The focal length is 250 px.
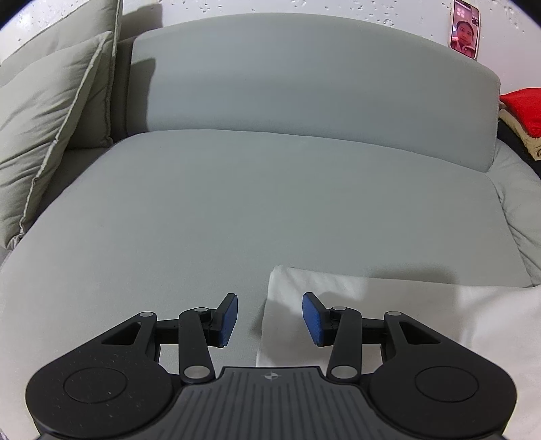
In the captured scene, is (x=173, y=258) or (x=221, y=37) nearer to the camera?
(x=173, y=258)

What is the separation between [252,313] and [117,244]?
0.558 feet

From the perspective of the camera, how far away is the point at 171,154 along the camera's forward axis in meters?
0.36

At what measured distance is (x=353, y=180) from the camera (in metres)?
0.32

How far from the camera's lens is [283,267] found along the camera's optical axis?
0.732 ft

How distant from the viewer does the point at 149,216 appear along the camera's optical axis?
10.63 inches

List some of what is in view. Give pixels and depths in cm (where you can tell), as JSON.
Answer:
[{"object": "white garment", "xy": [412, 302], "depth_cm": 18.9}, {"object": "grey sofa seat", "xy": [236, 202], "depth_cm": 28.4}, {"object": "backrest", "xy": [304, 78], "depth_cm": 37.3}, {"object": "phone", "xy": [465, 30]}]

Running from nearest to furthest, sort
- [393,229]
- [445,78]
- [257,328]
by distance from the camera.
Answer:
1. [257,328]
2. [393,229]
3. [445,78]

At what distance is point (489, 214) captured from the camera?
0.934 ft

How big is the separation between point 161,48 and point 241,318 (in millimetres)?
533

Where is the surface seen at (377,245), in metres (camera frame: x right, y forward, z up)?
(0.107, 0.243, -0.010)

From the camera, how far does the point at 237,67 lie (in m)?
0.38

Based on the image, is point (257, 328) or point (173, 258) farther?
point (173, 258)

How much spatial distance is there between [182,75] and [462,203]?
0.54 meters

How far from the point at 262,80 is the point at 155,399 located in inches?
18.26

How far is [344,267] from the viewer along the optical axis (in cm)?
22.6

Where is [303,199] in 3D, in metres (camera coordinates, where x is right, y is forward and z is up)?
(0.036, 0.290, 0.043)

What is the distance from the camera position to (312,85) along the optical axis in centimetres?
37.6
